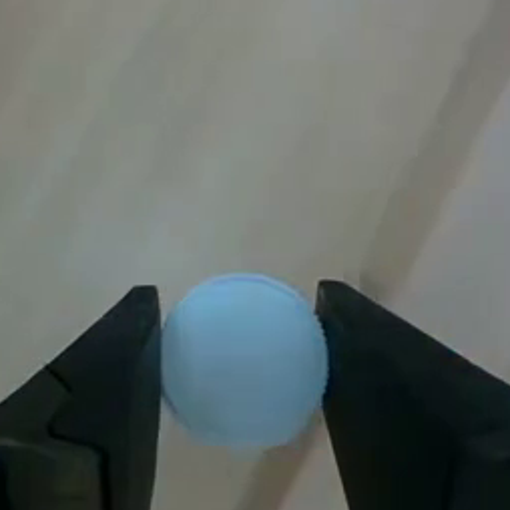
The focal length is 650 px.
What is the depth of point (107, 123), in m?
0.199
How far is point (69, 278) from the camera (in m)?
0.194
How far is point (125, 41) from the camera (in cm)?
20.1
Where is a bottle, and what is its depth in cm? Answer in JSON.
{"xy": [241, 360], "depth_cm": 9.4}
